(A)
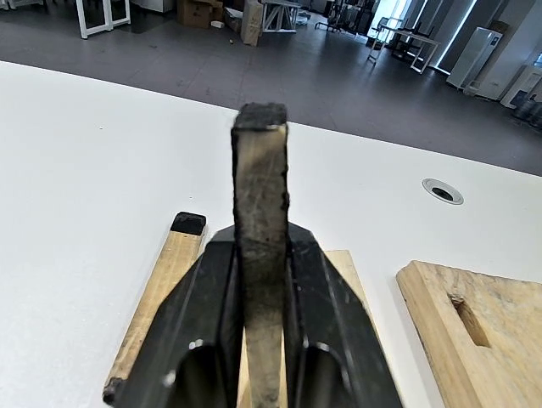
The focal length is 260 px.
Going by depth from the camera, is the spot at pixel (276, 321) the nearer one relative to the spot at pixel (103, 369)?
yes
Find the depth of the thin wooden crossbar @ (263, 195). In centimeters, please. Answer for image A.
6.4 centimeters
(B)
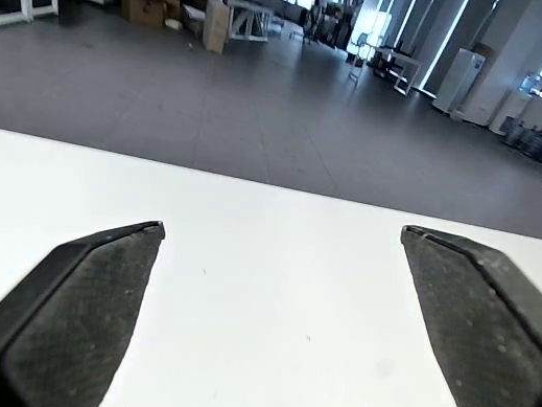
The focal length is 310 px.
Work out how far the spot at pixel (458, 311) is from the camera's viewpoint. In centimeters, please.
6.6 centimeters
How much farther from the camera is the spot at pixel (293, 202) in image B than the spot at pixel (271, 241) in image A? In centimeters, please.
33.1 centimeters
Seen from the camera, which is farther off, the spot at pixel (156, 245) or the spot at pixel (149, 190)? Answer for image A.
the spot at pixel (149, 190)
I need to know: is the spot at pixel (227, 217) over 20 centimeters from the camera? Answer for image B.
yes
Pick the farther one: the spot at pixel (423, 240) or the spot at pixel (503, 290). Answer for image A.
the spot at pixel (423, 240)
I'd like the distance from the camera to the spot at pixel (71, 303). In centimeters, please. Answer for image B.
6.2 centimeters
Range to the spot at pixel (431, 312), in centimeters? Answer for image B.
7.7 centimeters
